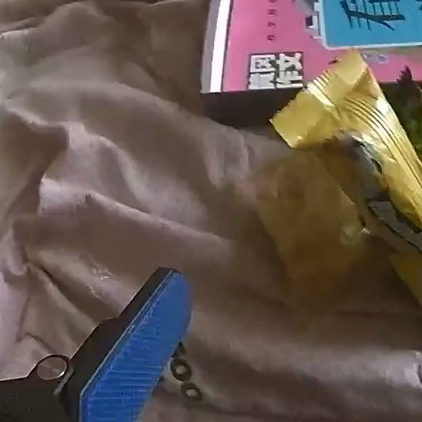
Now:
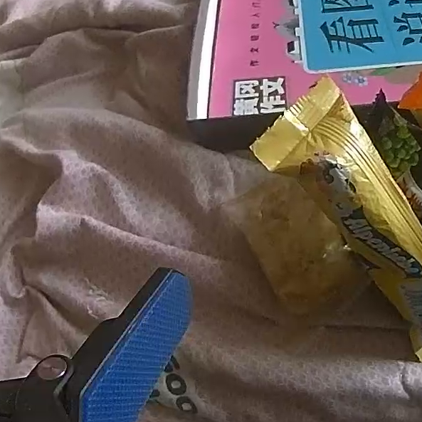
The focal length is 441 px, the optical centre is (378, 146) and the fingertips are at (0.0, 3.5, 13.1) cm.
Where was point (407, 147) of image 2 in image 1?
out of view
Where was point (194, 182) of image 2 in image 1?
[207, 158]
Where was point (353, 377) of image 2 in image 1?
[367, 367]
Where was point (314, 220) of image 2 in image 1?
[333, 201]
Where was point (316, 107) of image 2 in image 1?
[342, 82]
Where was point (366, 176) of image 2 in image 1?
[392, 156]
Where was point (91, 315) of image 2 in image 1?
[94, 295]
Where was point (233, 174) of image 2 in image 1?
[247, 151]
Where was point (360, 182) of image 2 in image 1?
[387, 161]
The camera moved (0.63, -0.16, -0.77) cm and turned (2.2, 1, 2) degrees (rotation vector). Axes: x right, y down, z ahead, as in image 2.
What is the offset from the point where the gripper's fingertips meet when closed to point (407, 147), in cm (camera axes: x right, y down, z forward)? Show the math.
Same point in image 1: out of view, so can't triangulate
Estimated depth: about 18.4 cm
Right of the camera = (x - centre x) * depth / focal length = (407 - 378) * 18.4 / 441 = 1.2 cm
Down from the camera = (y - centre y) * depth / focal length = (147 - 146) * 18.4 / 441 = 0.0 cm
From the fingertips = (right, down, depth) - fingertips = (1.2, 0.0, 18.4) - (0.0, 3.5, 13.1) = (1.2, -3.5, 5.3) cm
Between the fingers? no
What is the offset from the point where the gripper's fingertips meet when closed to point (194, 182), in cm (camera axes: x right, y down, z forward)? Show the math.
Same point in image 1: (207, 158)
Lens distortion: too large to triangulate
Estimated depth: about 19.4 cm
Right of the camera: about -8.6 cm
Down from the camera: about 1.7 cm
From the fingertips = (right, down, depth) - fingertips = (-8.6, 1.7, 19.4) - (0.0, 3.5, 13.1) = (-8.6, -1.8, 6.3) cm
Between the fingers? no
